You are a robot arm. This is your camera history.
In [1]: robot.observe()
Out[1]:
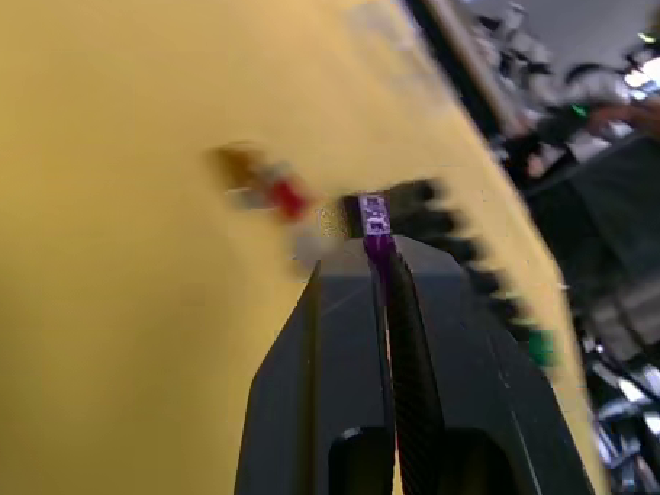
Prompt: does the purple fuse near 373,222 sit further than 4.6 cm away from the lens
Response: yep

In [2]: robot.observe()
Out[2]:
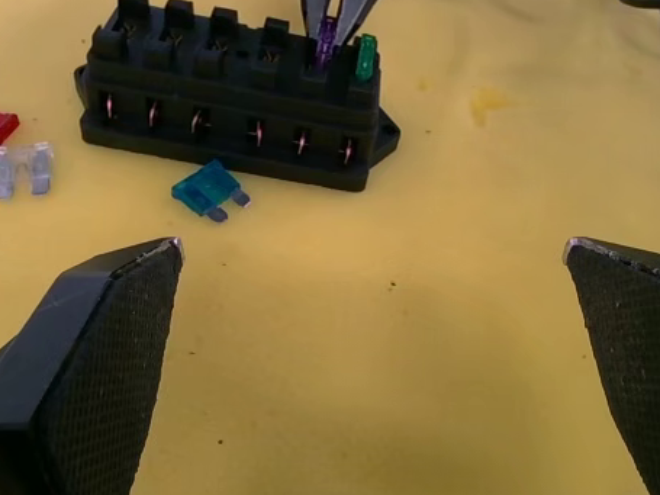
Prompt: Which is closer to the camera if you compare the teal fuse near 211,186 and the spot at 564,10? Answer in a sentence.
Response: Measured from the camera, the closer of the teal fuse near 211,186 and the spot at 564,10 is the teal fuse near 211,186.

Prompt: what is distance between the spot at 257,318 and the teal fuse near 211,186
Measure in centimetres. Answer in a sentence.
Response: The estimated distance from the teal fuse near 211,186 to the spot at 257,318 is 4.8 cm.

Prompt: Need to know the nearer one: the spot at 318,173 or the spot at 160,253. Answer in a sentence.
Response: In the depth comparison of the spot at 318,173 and the spot at 160,253, the closer one is the spot at 160,253.

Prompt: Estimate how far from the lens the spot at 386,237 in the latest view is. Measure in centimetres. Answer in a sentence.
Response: The distance from the camera to the spot at 386,237 in the latest view is 17.9 cm.

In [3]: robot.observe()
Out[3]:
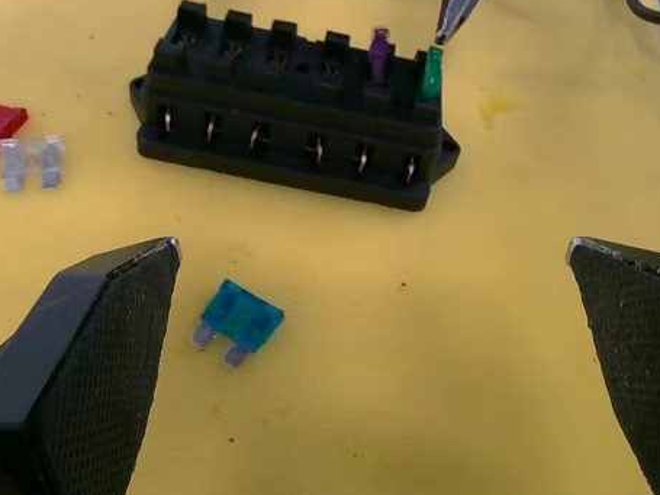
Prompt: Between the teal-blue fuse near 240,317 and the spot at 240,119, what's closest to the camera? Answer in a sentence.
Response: Out of the teal-blue fuse near 240,317 and the spot at 240,119, closest to the camera is the teal-blue fuse near 240,317.

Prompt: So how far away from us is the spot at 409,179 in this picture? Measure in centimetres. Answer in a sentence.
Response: Along the camera's viewing axis, the spot at 409,179 is 17.9 cm out.

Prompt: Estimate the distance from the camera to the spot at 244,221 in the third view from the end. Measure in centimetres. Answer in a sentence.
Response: The spot at 244,221 in the third view from the end lies at roughly 16.1 cm from the camera.

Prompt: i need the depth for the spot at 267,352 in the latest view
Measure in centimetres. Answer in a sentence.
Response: Relative to the camera, the spot at 267,352 in the latest view sits at a depth of 14.5 cm.

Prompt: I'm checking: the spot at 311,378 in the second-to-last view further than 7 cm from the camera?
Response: yep

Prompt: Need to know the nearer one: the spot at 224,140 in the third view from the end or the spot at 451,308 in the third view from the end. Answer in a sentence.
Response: Comparing how far the spot at 224,140 in the third view from the end and the spot at 451,308 in the third view from the end are from the camera, the nearer is the spot at 451,308 in the third view from the end.

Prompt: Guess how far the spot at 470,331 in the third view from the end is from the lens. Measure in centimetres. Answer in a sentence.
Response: The range from the camera to the spot at 470,331 in the third view from the end is 7.0 cm.

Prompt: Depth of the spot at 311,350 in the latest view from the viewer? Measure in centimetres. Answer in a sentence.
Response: The estimated depth of the spot at 311,350 in the latest view from the camera is 14.8 cm.

